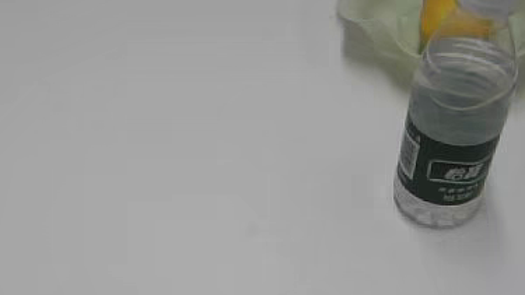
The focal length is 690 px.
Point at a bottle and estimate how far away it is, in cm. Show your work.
Position in the image: (464, 84)
Edge pixels: (414, 76), (508, 105)
Span in pixels = sqrt((508 - 414)**2 + (105 - 76)**2) = 98 px
True span ~ 5.4 cm
Distance = focal length * true span / span in pixels = 690 * 5.4 / 98 = 38.0 cm
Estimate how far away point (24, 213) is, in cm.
45.6
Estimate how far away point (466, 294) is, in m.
0.418
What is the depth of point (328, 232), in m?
0.449
